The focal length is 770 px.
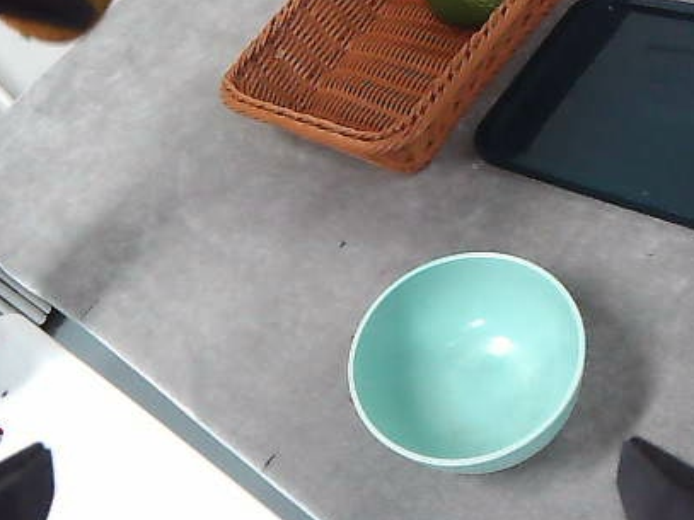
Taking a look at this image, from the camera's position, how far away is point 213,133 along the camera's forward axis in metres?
0.659

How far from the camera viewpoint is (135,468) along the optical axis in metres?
0.493

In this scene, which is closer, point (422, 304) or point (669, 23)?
point (422, 304)

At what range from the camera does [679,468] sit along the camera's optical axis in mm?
108

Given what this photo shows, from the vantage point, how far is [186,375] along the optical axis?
0.516 meters

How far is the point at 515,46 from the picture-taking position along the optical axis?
56.1cm

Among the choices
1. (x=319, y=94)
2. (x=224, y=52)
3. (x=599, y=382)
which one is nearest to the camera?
(x=599, y=382)

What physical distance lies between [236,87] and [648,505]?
513 millimetres

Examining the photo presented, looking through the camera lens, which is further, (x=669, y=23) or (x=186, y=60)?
(x=186, y=60)

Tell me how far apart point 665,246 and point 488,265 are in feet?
0.346

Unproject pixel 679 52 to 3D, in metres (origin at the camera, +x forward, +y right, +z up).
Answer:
(0.508, 0.215, 0.135)

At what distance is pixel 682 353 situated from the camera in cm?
39.8

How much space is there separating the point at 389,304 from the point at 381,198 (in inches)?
5.25

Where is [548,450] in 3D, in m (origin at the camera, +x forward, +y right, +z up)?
(0.396, 0.104, -0.099)

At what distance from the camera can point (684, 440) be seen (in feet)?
1.225

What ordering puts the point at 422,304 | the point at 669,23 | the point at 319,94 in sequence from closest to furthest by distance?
1. the point at 422,304
2. the point at 669,23
3. the point at 319,94

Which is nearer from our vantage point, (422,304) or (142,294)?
(422,304)

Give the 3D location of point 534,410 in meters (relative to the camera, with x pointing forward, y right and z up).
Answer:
(0.405, 0.099, -0.079)

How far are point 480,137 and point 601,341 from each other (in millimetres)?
177

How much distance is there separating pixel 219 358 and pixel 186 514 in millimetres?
103

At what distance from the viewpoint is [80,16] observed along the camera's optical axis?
1.012 feet

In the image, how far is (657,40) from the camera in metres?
0.521

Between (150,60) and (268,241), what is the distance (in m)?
0.309
